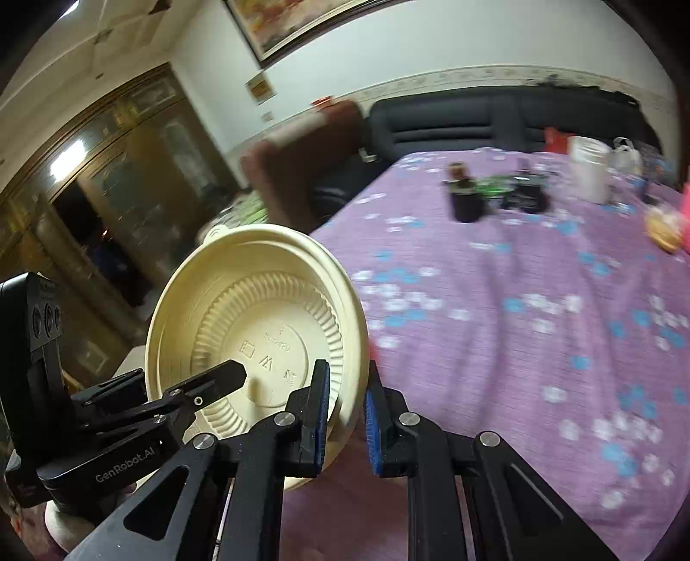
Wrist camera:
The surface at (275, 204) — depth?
1.36m.
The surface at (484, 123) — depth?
1.01m.
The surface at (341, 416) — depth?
0.09m.
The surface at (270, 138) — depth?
1.21m.
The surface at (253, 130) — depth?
2.34m.
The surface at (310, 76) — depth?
1.54m.
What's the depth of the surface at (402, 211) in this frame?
0.47m.
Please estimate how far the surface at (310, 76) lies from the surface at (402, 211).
1.94m.
